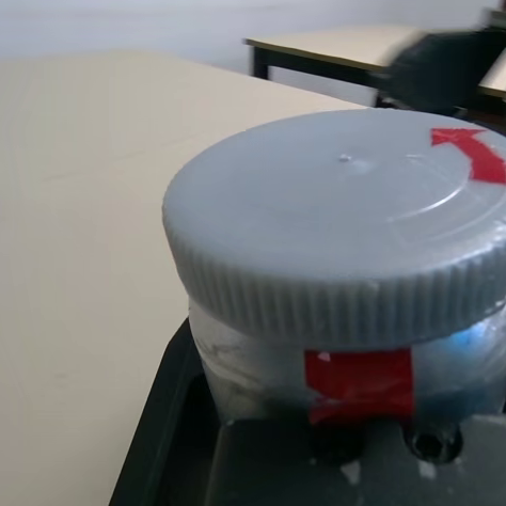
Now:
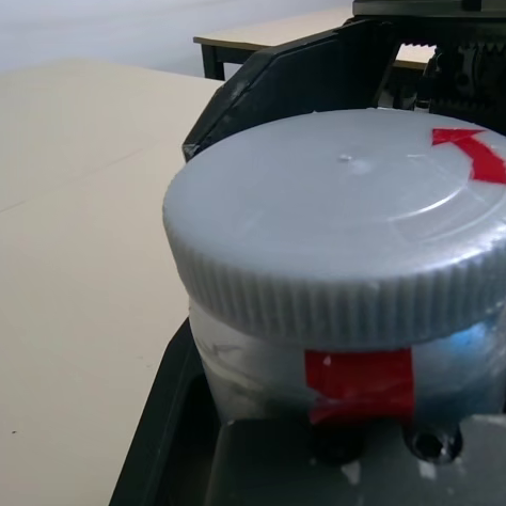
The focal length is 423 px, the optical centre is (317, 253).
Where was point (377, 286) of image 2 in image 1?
moved
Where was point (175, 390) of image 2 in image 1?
on the gripper
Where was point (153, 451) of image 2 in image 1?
on the gripper
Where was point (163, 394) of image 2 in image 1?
on the gripper
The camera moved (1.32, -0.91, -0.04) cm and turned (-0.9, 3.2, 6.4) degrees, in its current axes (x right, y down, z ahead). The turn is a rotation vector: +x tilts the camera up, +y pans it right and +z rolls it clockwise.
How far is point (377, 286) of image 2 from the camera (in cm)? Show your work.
In image 1: it moved, so can't triangulate
Depth by eye ≈ 5.2 cm
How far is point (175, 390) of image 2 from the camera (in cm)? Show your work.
In image 1: it moves with the camera, so can't triangulate
Depth by eye ≈ 7.7 cm
